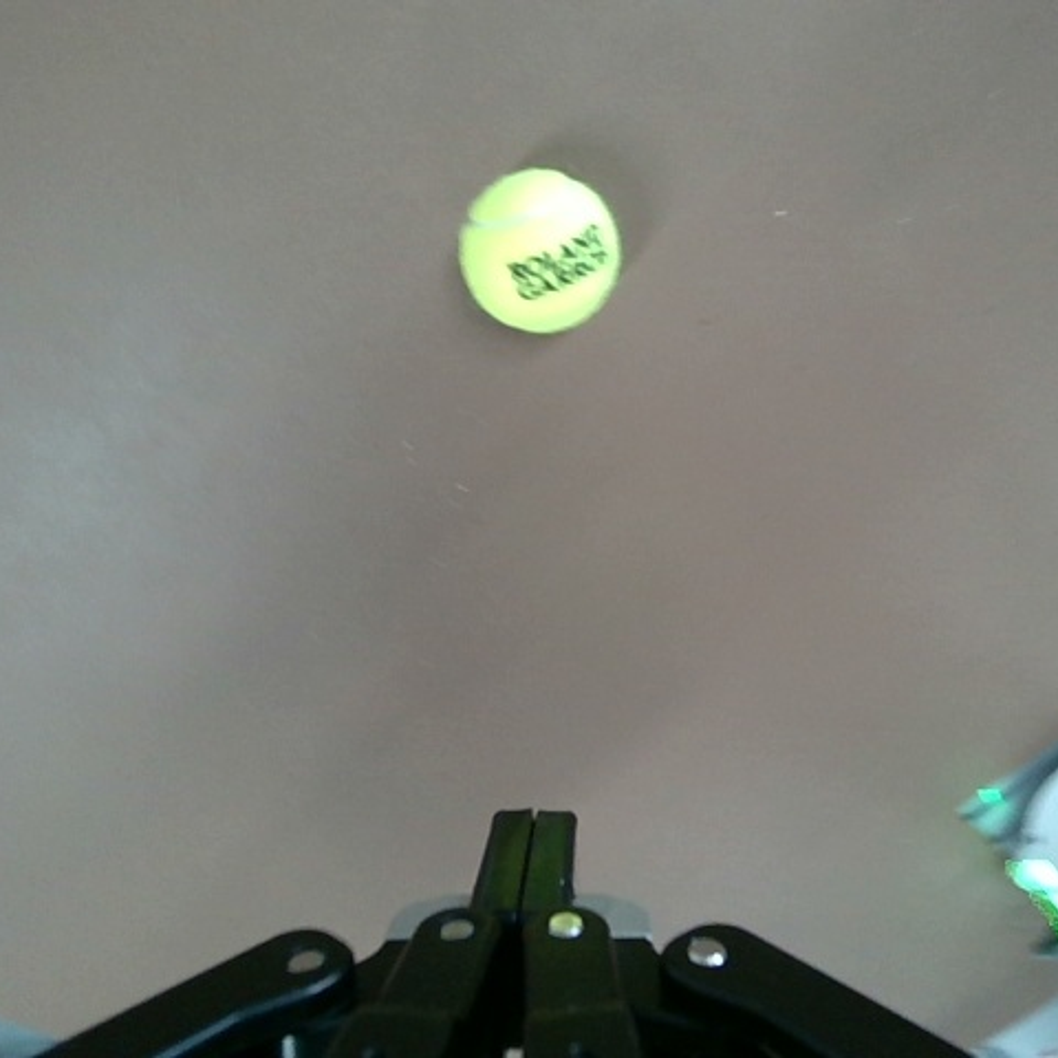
* **the tennis ball grip opening:** 6.6 centimeters
